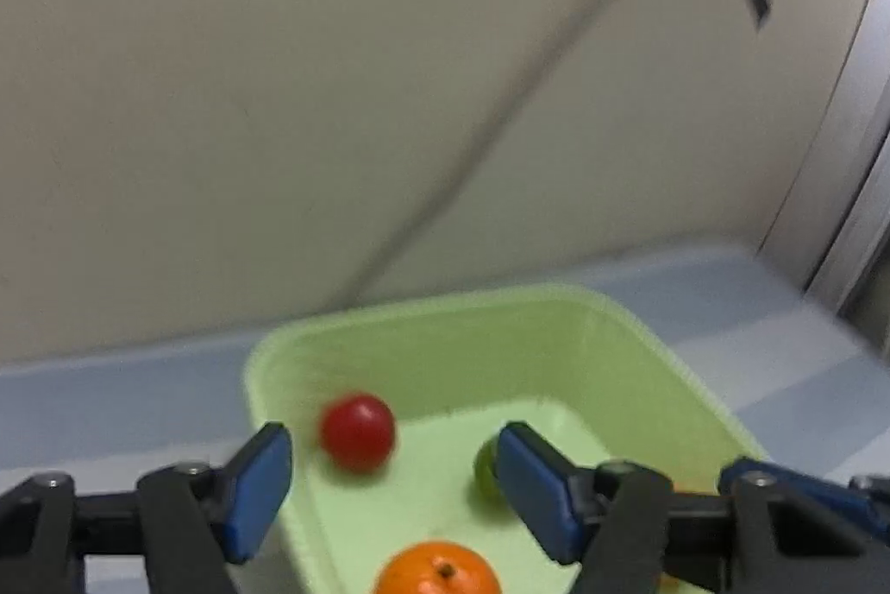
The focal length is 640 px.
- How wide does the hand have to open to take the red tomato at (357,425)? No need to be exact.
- 3 cm
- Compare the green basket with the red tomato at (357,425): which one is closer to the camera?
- The red tomato
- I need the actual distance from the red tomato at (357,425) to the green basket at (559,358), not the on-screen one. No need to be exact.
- 11 cm
